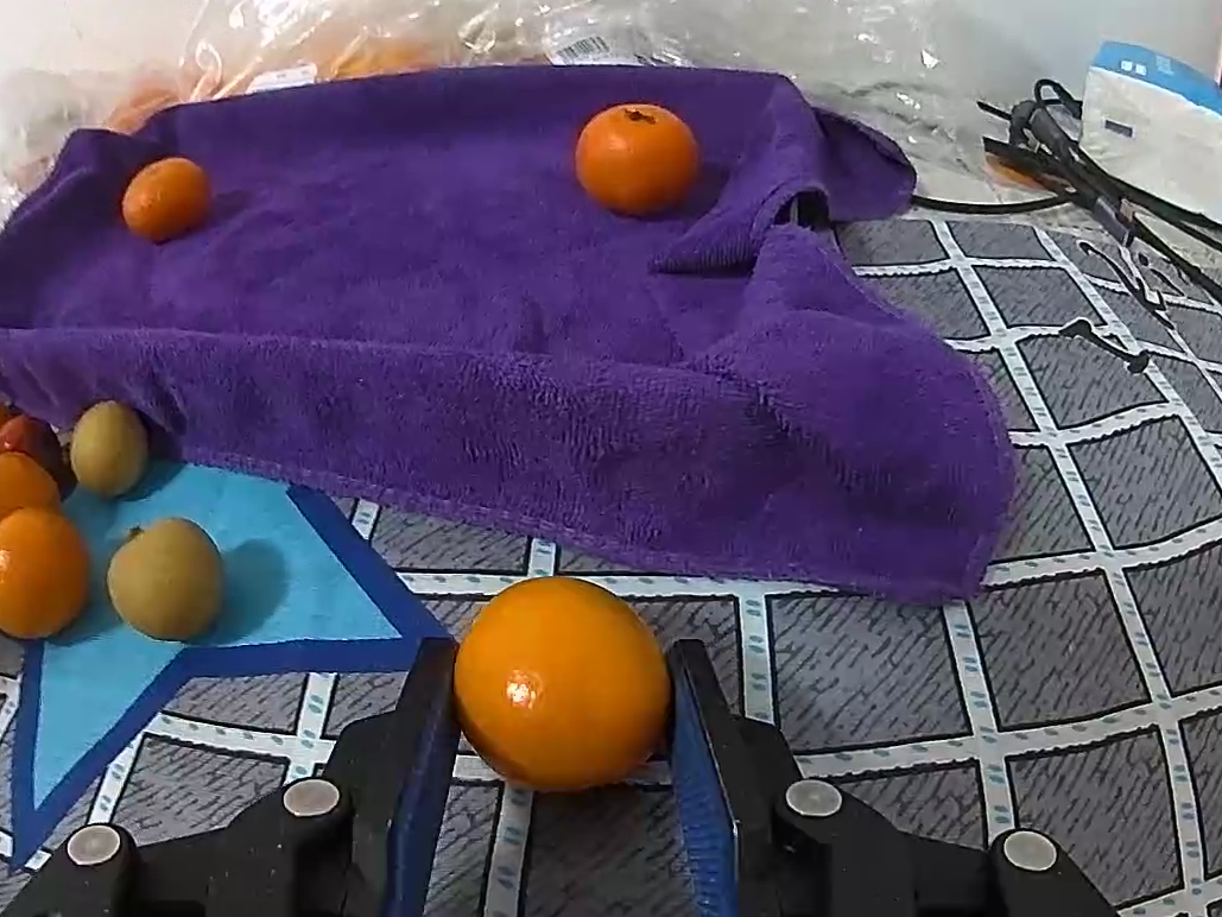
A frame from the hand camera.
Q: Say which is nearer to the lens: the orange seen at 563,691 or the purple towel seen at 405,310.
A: orange
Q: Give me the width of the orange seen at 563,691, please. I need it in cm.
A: 3.1
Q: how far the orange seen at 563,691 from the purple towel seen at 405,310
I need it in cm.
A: 14.6
